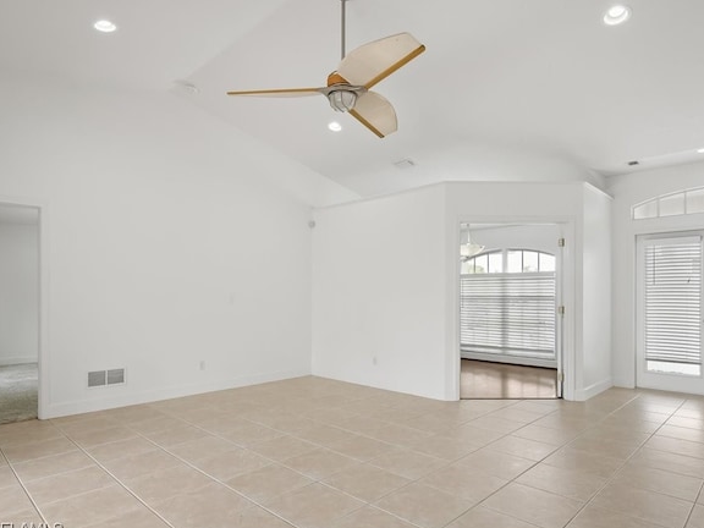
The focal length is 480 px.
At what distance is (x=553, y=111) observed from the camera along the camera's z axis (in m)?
4.80

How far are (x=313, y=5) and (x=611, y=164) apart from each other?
4219mm

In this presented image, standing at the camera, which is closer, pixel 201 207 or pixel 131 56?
pixel 131 56

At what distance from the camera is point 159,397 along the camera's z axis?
18.3 ft

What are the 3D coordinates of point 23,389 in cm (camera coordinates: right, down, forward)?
(-411, 157, 614)

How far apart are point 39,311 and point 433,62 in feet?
14.6

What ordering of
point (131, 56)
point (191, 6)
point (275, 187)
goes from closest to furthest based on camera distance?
1. point (191, 6)
2. point (131, 56)
3. point (275, 187)

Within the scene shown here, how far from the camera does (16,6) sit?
349 centimetres

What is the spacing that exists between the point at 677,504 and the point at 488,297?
6.23m

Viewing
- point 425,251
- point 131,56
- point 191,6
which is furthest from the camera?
point 425,251

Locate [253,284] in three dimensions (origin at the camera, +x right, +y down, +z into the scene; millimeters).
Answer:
(-1327, 270, 6537)

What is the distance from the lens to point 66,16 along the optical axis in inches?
145

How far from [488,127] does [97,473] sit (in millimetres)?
4778

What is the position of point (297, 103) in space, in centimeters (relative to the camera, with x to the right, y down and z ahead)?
(-62, -184, 547)

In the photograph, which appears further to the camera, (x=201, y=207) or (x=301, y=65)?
(x=201, y=207)

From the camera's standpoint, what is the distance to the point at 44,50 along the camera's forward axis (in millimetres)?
4203

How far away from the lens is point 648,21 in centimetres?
348

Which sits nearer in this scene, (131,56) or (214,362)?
(131,56)

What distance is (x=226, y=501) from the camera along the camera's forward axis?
9.71 feet

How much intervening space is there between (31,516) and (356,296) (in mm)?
4405

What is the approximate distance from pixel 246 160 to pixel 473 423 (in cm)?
430

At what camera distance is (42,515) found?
282 cm

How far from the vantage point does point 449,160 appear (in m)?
6.13
